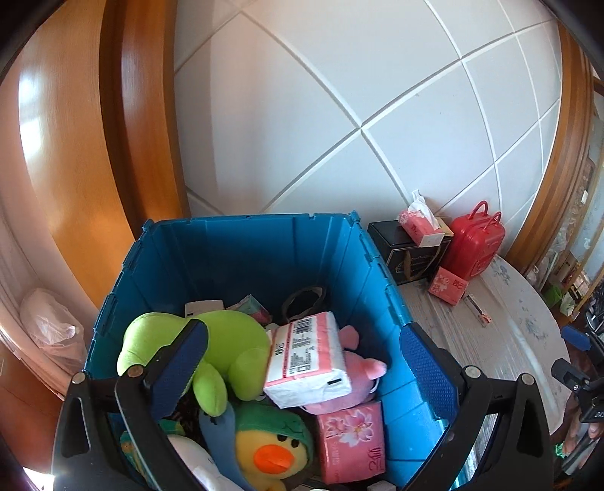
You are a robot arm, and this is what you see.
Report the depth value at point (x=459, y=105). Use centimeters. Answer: 46.2 centimeters
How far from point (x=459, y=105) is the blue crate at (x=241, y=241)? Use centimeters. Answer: 72.3 centimeters
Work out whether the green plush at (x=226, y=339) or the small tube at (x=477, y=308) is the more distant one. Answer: The small tube
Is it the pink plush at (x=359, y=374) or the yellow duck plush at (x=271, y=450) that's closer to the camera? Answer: The yellow duck plush
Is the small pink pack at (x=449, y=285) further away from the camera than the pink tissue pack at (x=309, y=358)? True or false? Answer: True
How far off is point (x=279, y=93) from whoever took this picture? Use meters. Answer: 0.426 meters
